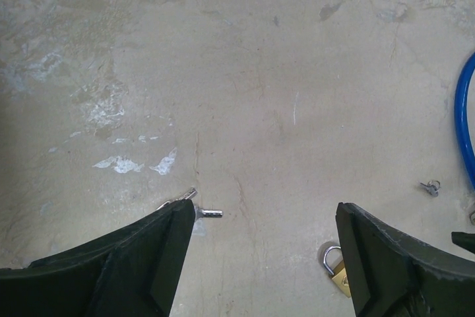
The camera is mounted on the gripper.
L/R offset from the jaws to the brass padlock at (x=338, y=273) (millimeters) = 71 to the right
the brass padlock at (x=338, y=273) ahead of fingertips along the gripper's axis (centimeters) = 3
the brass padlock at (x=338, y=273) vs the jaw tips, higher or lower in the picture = lower
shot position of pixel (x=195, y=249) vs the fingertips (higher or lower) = lower
